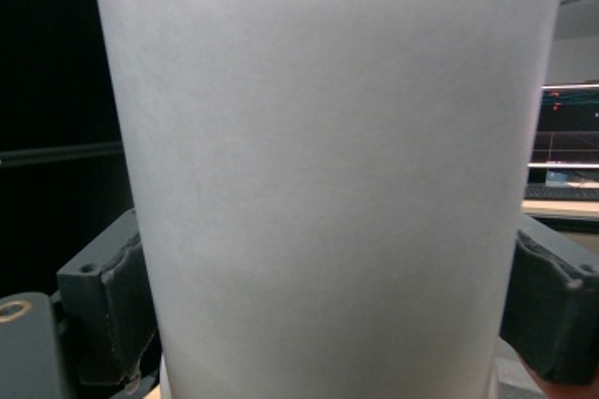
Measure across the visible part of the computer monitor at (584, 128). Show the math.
Physical size ≈ 34.6 cm
Endpoints: (584, 85), (584, 170)
Apparent size = 170 − 85 = 85 px
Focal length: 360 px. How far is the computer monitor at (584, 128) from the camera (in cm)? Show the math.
Depth = focal length × physical size / apparent size = 360 × 34.6 / 85 = 146.5 cm
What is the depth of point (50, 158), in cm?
101.2
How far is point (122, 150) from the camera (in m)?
1.211
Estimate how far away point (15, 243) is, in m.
0.962
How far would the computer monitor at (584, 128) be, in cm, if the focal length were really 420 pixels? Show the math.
Depth = focal length × physical size / apparent size = 420 × 34.6 / 85 = 171.0 cm
